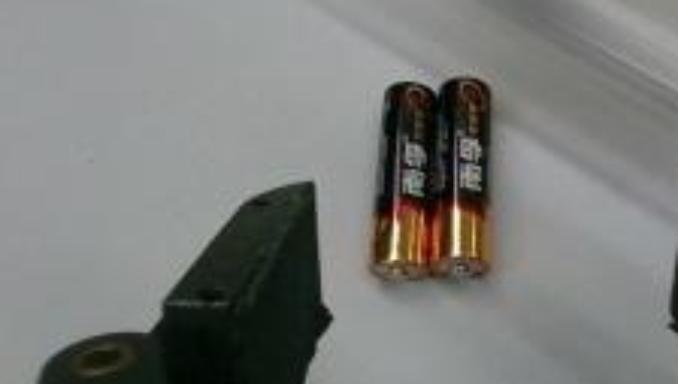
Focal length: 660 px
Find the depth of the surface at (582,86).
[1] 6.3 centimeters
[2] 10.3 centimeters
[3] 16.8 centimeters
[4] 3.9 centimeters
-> 3
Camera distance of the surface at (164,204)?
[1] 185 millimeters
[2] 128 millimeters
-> 1
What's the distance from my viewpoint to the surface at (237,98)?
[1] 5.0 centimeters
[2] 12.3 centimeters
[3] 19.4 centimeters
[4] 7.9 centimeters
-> 3
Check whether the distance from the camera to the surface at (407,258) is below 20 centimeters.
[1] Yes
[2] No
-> 1
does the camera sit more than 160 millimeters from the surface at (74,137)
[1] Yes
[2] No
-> 1
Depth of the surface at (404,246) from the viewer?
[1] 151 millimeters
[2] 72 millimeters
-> 1
